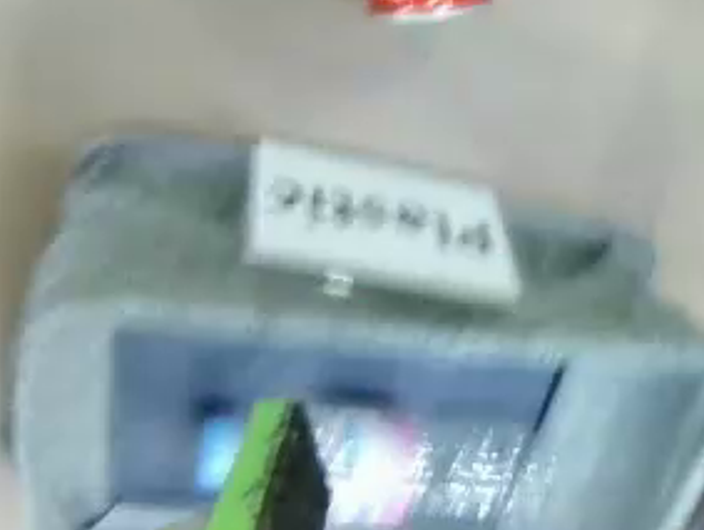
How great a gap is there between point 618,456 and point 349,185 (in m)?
0.197

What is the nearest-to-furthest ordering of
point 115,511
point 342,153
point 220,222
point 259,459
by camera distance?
point 259,459 → point 220,222 → point 342,153 → point 115,511

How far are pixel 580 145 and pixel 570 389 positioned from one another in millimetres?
128

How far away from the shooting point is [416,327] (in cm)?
30.5

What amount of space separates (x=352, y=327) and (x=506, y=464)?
215 millimetres

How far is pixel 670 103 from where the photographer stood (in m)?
0.405

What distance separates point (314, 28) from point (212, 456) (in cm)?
20.5

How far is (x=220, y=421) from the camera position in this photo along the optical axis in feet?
1.417

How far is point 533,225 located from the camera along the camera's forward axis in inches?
16.50

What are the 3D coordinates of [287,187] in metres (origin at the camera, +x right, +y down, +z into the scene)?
(-0.026, -0.030, 0.363)

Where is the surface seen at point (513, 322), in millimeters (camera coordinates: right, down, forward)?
(58, 21, 326)

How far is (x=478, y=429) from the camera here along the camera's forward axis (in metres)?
0.463

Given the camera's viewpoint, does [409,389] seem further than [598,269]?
Yes

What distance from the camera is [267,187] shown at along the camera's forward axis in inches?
14.11

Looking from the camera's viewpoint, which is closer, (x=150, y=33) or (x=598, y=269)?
(x=150, y=33)

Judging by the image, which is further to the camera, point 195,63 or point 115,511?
point 115,511

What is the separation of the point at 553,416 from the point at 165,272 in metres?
0.245

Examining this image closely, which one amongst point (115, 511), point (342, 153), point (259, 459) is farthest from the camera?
point (115, 511)

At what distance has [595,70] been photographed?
392 millimetres

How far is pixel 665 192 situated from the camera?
42.7 centimetres

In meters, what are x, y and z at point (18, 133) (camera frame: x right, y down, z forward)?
(-0.143, -0.052, 0.367)

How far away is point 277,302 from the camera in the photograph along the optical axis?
0.981 ft

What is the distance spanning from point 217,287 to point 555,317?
13.0 centimetres
